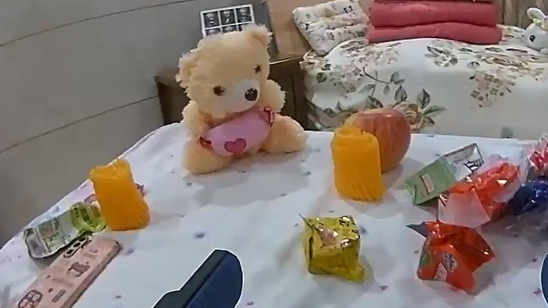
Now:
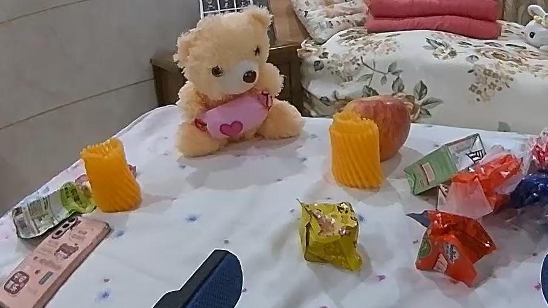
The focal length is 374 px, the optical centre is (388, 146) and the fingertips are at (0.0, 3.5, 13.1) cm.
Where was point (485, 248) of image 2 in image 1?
[484, 255]
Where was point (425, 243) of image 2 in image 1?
[425, 253]
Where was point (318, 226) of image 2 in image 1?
[320, 240]
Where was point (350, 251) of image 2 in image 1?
[352, 262]
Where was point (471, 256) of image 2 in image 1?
[470, 265]
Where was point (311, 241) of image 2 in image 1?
[314, 254]
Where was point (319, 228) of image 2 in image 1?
[321, 242]
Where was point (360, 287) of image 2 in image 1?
[362, 298]
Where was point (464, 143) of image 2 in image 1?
[462, 153]
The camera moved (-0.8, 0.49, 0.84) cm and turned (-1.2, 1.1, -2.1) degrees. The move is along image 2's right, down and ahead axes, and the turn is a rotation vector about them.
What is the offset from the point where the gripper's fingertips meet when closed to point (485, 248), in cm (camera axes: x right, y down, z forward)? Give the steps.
Same point in image 1: (484, 255)
Lens distortion: small
Without the rotation = (484, 255) rotated by (1.2, -1.1, 2.1) degrees = (472, 249)
Disparity in x = 472 - 485 = -13 px
Pixels from centre = 472 - 388 = 84 px
Depth = (focal length × move right - pixels from centre × move ahead) / disparity = (374 × (-0.8) - 84 × 0.84) / (-13) = (-299.2 - 70.56) / (-13) = -369.76 / (-13) = 28.4 cm
Right of the camera ≈ 7.8 cm
Down from the camera ≈ 8.2 cm
From the fingertips = (right, down, depth) - fingertips = (7.8, 8.2, 28.4) - (0.0, 3.5, 13.1) = (7.8, 4.7, 15.3) cm
Would the fingertips close on that exact spot? no
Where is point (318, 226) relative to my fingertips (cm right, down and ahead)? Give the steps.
Same point in image 1: (320, 240)
Lens distortion: small
Without the rotation = (320, 240) rotated by (1.2, -1.1, 2.1) degrees = (310, 229)
Disparity in x = 310 - 318 = -8 px, too small to triangulate
Estimated depth ≈ 28.1 cm
Right of the camera ≈ -5.4 cm
Down from the camera ≈ 6.2 cm
From the fingertips = (right, down, depth) - fingertips = (-5.4, 6.2, 28.1) - (0.0, 3.5, 13.1) = (-5.4, 2.7, 15.0) cm
Would the fingertips close on that exact spot? no
